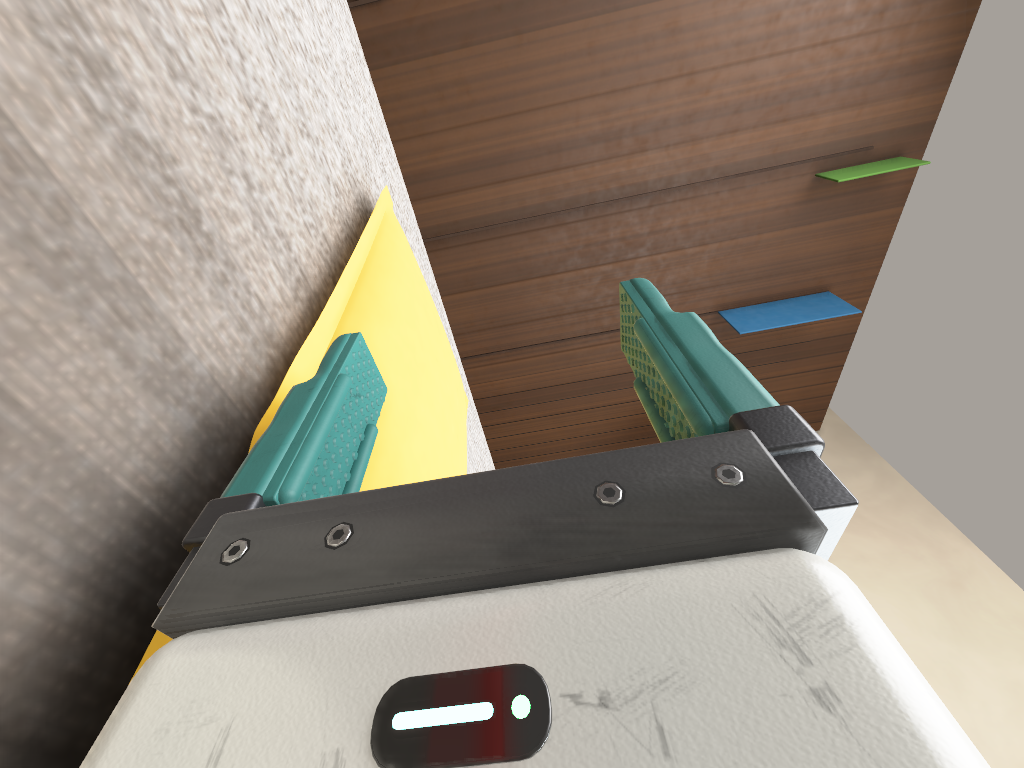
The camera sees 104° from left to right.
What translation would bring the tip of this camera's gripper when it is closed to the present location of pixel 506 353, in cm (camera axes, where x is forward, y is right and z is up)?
(220.2, -2.6, 16.3)

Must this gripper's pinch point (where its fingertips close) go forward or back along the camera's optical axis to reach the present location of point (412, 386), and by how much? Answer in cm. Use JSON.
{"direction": "forward", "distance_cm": 9.2}

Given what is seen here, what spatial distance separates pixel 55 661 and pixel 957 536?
3.32 meters

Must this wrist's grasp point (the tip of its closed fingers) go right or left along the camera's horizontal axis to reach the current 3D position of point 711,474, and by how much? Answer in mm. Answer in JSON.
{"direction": "right", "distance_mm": 37}

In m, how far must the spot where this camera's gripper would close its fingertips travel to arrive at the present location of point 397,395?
0.09

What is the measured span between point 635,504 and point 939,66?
105.23 inches

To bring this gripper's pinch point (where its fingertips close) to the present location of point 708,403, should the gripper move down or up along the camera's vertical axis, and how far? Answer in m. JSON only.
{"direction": "down", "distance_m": 0.021}

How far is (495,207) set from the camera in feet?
6.14

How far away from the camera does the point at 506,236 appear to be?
195.4 centimetres

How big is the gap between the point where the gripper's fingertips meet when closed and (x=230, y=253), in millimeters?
113

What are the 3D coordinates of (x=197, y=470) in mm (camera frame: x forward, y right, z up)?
(130, -102, -28)

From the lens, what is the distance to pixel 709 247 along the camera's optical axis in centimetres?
203.1

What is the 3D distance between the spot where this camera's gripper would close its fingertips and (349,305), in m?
0.12

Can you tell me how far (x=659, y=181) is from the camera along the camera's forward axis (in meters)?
1.84

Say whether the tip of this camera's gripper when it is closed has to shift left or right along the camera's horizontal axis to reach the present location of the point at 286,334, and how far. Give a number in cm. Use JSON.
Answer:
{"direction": "left", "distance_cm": 10.0}

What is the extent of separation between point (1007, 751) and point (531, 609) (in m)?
2.77

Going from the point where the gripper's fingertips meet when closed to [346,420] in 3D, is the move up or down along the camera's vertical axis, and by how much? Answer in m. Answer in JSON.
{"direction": "down", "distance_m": 0.028}

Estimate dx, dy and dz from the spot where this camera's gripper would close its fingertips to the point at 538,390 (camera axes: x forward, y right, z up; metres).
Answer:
(2.377, 0.174, -0.058)

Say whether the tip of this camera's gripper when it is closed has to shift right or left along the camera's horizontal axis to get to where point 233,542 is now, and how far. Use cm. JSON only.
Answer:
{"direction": "left", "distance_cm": 4.0}

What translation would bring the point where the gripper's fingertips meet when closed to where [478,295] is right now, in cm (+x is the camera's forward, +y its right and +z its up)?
(197.8, -17.2, 45.4)
